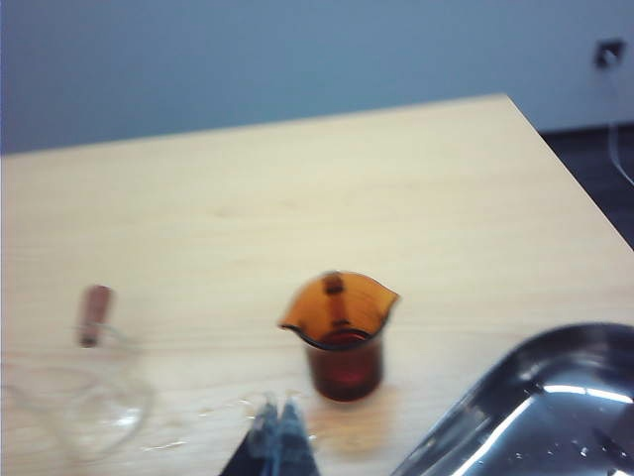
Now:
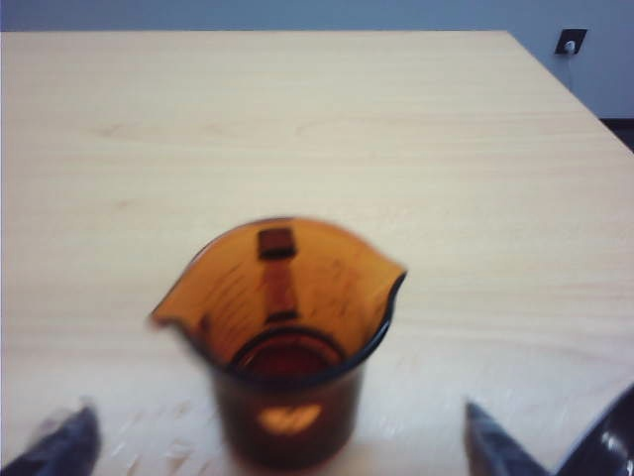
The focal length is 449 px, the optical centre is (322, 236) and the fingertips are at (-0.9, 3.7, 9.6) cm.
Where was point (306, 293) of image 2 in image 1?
[349, 310]
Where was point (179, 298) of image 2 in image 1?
[289, 316]
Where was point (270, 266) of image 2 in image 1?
[331, 297]
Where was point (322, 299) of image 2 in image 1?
[357, 313]
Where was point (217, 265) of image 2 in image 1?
[305, 298]
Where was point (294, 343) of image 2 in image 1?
[346, 336]
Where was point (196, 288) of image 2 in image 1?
[296, 310]
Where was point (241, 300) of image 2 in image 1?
[318, 315]
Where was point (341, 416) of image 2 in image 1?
[371, 368]
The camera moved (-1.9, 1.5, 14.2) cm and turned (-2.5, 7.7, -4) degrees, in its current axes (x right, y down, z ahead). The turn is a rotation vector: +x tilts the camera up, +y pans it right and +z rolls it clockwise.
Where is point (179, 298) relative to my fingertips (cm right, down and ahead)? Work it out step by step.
Same point in image 1: (289, 316)
Lens distortion: small
With the camera's turn undone = (289, 316) rotated by (2.5, -7.7, 4) degrees = (223, 293)
Disparity in x = 223 − 179 = 44 px
Pixels from centre = 223 − 322 = -99 px
Depth = (focal length × move right − pixels from centre × move ahead) / disparity = (449 × (-1.9) − (-99) × 14.2) / 44 = (-853.1 − (-1405.8)) / 44 = 552.7 / 44 = 12.6 cm
Right of the camera = (x − centre x) × depth / focal length = (179 − 322) × 12.6 / 449 = -4.0 cm
Down from the camera = (y − centre y) × depth / focal length = (298 − 236) × 12.6 / 449 = 1.7 cm
From the fingertips = (right, down, depth) − fingertips = (-4.0, 1.7, 12.6) − (-0.9, 3.7, 9.6) = (-3.1, -2.0, 3.0) cm
Between the fingers? no
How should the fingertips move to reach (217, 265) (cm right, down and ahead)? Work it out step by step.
Same point in image 1: (305, 298)
Lens distortion: small, but the shift is too small to rely on once the turn is undone
Depth ≈ 13.6 cm
Right of the camera = (x − centre x) × depth / focal length = (217 − 322) × 13.6 / 449 = -3.2 cm
Down from the camera = (y − centre y) × depth / focal length = (265 − 236) × 13.6 / 449 = 0.9 cm
From the fingertips = (right, down, depth) − fingertips = (-3.2, 0.9, 13.6) − (-0.9, 3.7, 9.6) = (-2.3, -2.8, 4.0) cm
Between the fingers? no
